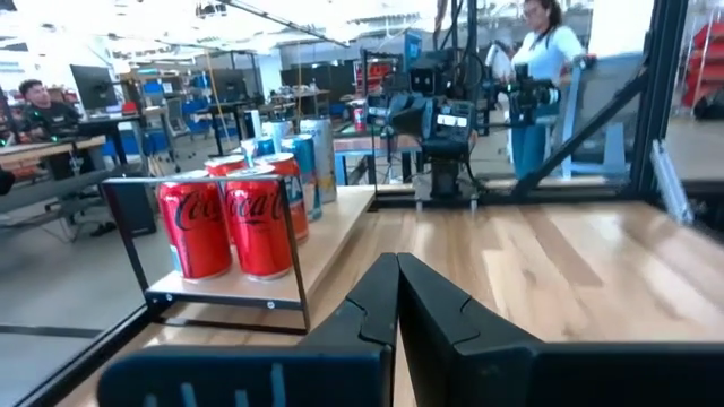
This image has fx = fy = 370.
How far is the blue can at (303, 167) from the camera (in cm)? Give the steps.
True size ≈ 13.9 cm
Opposite edges: (295, 136), (316, 219)
Apparent size = sqrt((316 - 295)^2 + (219 - 136)^2) = 86 px
Depth = focal length * true size / apparent size = 370 * 13.9 / 86 = 59.8 cm
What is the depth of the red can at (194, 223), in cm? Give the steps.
True size ≈ 12.4 cm
Opposite edges: (183, 173), (206, 277)
Apparent size = sqrt((206 - 183)^2 + (277 - 173)^2) = 107 px
Depth = focal length * true size / apparent size = 370 * 12.4 / 107 = 42.9 cm
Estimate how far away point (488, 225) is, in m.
0.64
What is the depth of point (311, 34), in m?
4.07
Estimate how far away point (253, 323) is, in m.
0.42
